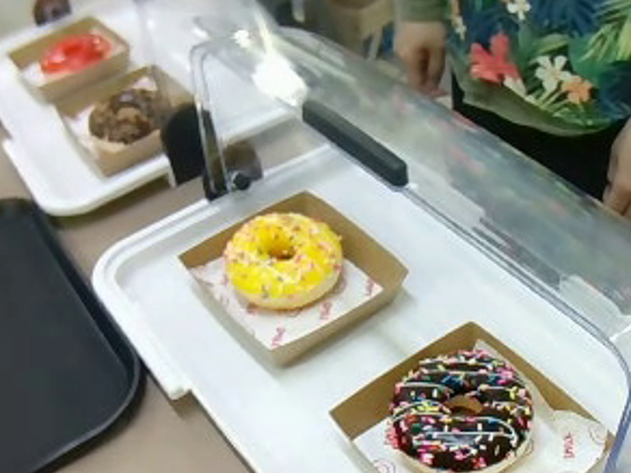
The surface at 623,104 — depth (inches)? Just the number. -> 30.0
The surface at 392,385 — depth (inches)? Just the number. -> 20.5
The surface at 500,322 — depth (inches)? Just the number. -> 22.9
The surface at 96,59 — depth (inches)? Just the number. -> 37.0
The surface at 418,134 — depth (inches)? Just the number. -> 18.0
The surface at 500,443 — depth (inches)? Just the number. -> 18.3
